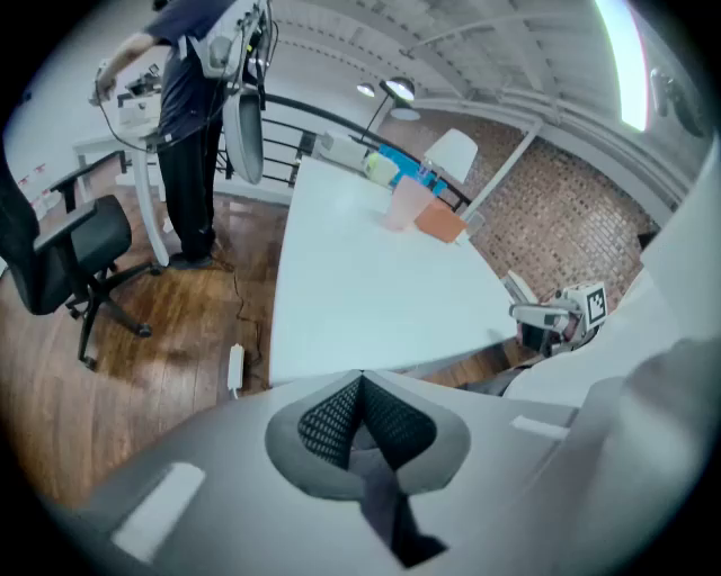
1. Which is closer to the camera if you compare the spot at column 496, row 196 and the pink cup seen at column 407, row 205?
The pink cup seen at column 407, row 205.
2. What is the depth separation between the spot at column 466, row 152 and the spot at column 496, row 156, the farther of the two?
Roughly 1175mm.
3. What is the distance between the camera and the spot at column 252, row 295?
Roughly 1038mm.
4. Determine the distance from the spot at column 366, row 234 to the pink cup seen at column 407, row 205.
Roughly 105mm.
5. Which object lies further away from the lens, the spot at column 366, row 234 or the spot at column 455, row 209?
The spot at column 455, row 209.
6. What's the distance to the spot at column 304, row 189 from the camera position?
Roughly 299mm.
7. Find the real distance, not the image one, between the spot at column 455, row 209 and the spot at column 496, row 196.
Roughly 630mm.
